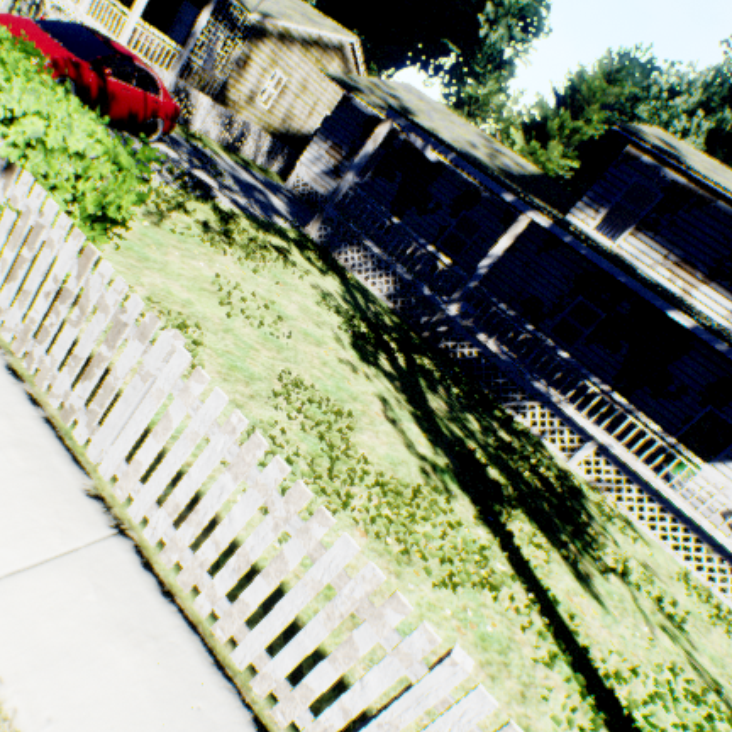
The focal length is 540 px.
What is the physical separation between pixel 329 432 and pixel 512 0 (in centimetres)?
4658

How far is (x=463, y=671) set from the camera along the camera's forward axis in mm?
2821

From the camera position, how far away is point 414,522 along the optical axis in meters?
6.51

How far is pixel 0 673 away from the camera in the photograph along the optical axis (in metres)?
2.41

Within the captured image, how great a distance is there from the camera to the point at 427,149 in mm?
19295

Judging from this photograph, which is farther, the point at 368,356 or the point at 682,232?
the point at 682,232

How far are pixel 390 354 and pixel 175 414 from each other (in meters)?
8.59

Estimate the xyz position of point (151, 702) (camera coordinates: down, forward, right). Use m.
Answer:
(1.79, 2.82, -1.15)

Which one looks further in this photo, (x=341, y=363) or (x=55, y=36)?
(x=55, y=36)

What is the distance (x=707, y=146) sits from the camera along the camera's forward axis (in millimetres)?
34537

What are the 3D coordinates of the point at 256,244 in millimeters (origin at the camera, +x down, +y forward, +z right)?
(-2702, 11725, -2475)

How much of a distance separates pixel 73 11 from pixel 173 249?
50.8 feet

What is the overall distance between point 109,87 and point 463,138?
604 inches

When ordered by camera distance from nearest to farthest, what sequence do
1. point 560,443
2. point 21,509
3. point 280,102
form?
point 21,509
point 560,443
point 280,102

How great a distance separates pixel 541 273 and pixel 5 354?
18.0 meters

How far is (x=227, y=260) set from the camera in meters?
9.86

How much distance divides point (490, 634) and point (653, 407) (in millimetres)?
14853

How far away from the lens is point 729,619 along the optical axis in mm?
12593

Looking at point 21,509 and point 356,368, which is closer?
point 21,509

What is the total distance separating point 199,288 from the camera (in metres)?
7.87

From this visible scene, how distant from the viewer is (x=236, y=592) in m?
3.93

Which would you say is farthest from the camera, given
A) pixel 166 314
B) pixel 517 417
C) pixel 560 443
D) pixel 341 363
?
pixel 560 443

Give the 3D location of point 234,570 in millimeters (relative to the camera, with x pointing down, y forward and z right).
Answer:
(1258, 3318, -829)
